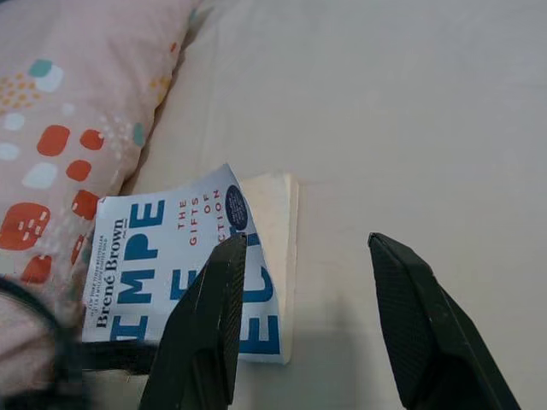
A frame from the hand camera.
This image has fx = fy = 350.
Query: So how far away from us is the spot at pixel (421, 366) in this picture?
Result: approx. 7cm
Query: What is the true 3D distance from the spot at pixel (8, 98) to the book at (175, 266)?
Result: approx. 24cm
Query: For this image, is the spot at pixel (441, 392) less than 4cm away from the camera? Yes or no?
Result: no
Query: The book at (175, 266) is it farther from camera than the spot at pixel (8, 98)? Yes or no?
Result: no
